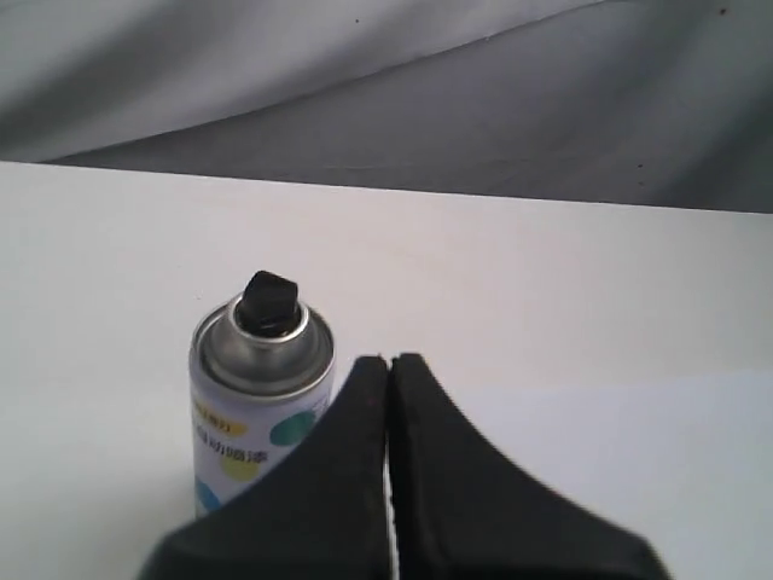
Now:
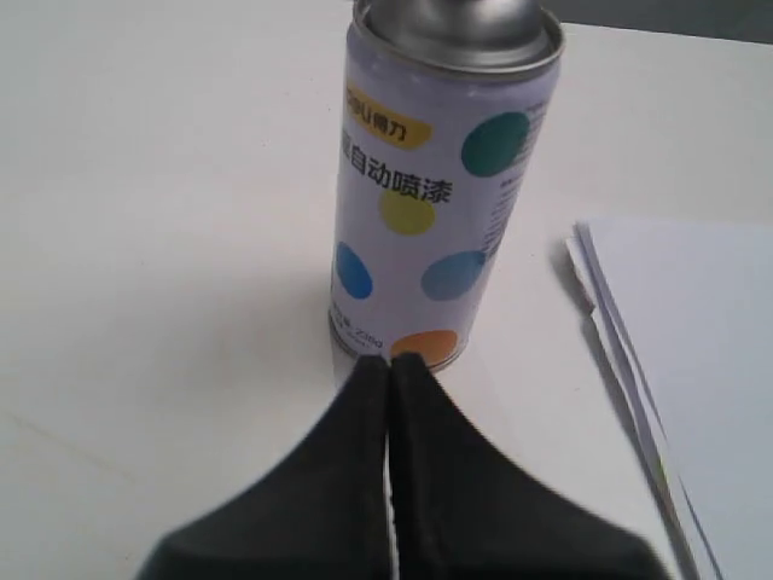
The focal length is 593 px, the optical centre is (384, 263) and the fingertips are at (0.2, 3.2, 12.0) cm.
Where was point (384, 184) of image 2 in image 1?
[221, 452]
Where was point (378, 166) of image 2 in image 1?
[215, 442]
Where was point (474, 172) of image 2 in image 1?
[280, 445]
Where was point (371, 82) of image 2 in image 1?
[206, 399]
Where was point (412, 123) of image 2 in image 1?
[234, 423]
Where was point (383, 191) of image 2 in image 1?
[221, 455]
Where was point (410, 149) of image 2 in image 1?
[234, 436]
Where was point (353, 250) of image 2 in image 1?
[207, 485]
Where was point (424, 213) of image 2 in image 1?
[250, 469]
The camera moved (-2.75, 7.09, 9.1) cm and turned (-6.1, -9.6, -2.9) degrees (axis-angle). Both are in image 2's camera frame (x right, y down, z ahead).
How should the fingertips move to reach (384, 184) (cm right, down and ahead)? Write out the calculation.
In image 1: (221, 452)
Lens distortion: small
Without the rotation = (221, 452) rotated by (6.1, 9.6, 2.9) degrees = (320, 374)
Parallax in y = 374 - 184 = 190 px
Pixels from centre = 374 - 263 = 111 px
Depth = (focal length * move down - pixels from centre * move ahead) / parallax = (593 * 7.09 - 111 * 9.1) / 190 = (4204.37 - 1010.1) / 190 = 3194.27 / 190 = 16.8 cm
Right of the camera = (x - centre x) * depth / focal length = (384 - 384) * 16.8 / 593 = 0.0 cm
Down from the camera = (y - centre y) * depth / focal length = (184 - 263) * 16.8 / 593 = -2.2 cm
From the fingertips = (right, down, depth) - fingertips = (0.0, -2.2, 16.8) - (0.2, 3.2, 12.0) = (-0.2, -5.4, 4.8) cm
Between the fingers? no
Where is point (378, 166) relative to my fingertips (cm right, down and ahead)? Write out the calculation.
In image 1: (215, 442)
Lens distortion: small
Without the rotation = (215, 442) rotated by (6.1, 9.6, 2.9) degrees = (315, 364)
Parallax in y = 364 - 166 = 198 px
Pixels from centre = 364 - 263 = 101 px
Depth = (focal length * move down - pixels from centre * move ahead) / parallax = (593 * 7.09 - 101 * 9.1) / 198 = (4204.37 - 919.1) / 198 = 3285.27 / 198 = 16.6 cm
Right of the camera = (x - centre x) * depth / focal length = (378 - 384) * 16.6 / 593 = -0.2 cm
Down from the camera = (y - centre y) * depth / focal length = (166 - 263) * 16.6 / 593 = -2.7 cm
From the fingertips = (right, down, depth) - fingertips = (-0.2, -2.7, 16.6) - (0.2, 3.2, 12.0) = (-0.4, -5.9, 4.6) cm
Between the fingers? no
